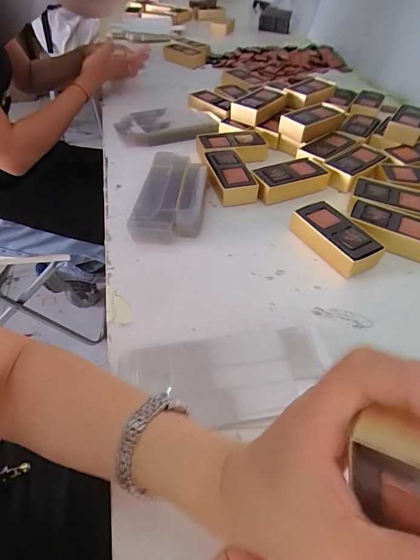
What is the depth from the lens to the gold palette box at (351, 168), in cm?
58.0
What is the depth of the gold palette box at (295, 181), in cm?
54.2
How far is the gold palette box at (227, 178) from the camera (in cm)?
54.1
